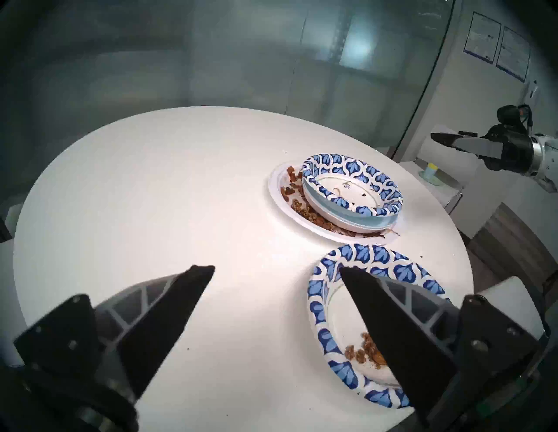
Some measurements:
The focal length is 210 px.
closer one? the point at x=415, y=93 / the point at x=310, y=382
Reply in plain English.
The closer one is the point at x=310, y=382.

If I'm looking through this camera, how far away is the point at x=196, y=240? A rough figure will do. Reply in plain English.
0.27 m.

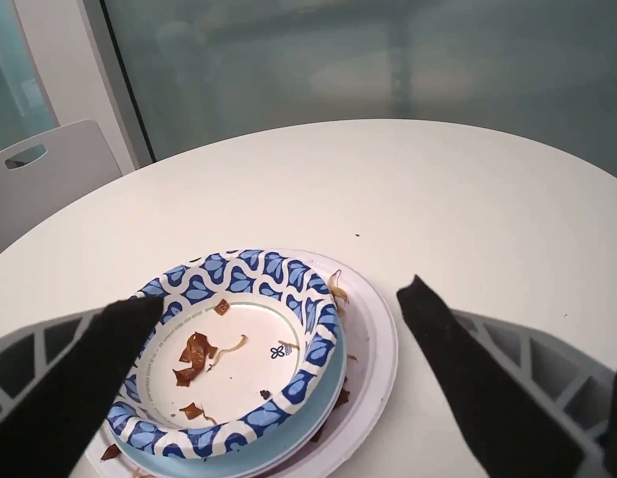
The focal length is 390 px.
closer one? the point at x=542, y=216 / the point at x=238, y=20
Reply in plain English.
The closer one is the point at x=542, y=216.

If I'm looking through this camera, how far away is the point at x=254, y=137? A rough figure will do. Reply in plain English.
0.80 m.

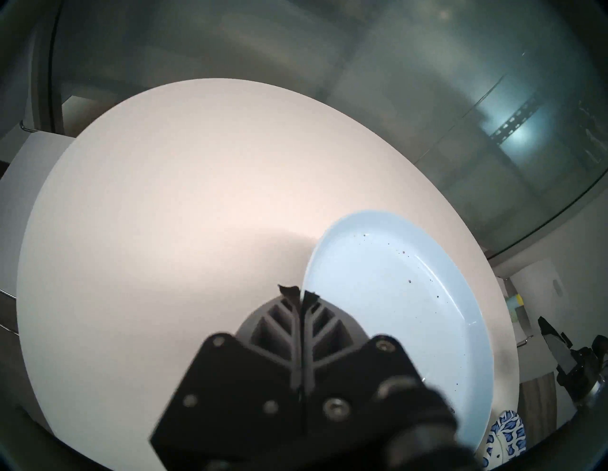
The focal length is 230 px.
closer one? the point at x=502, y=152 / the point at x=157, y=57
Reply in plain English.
The closer one is the point at x=157, y=57.

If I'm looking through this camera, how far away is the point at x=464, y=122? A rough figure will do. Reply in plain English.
0.76 m.

